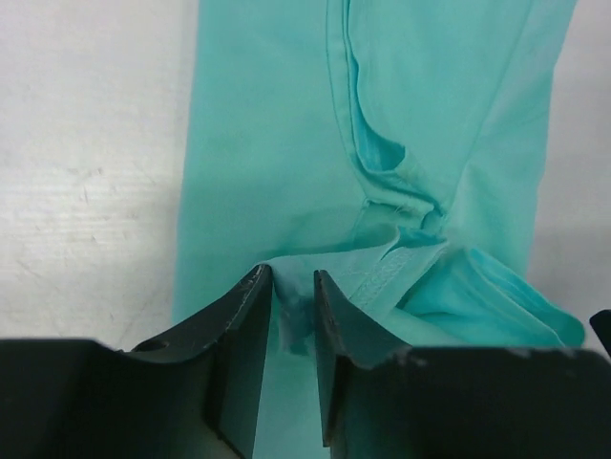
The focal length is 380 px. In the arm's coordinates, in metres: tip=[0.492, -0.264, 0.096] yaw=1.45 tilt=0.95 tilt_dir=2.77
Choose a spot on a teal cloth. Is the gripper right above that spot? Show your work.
Teal cloth: at (368, 134)
Where the gripper would land: (275, 272)
Error right in the picture ~ 0.069 m
Error up in the picture ~ 0.081 m
Picture right, in the arm's axes = (cos(yaw), sin(yaw)) = (cos(1.45), sin(1.45)) = (0.121, 0.993)
Picture up, in the arm's axes = (-sin(yaw), cos(yaw)) = (-0.993, 0.121)
Move = error right * picture right + error up * picture up = 0.069 * (0.121, 0.993) + 0.081 * (-0.993, 0.121) = (-0.072, 0.078) m
Target = tip + move = (0.492, -0.264) + (-0.072, 0.078) = (0.420, -0.186) m
Length of the move = sqrt((-0.072)**2 + 0.078**2) = 0.106 m
Lined up (within 0.02 m)? 0.106 >= 0.02, so no
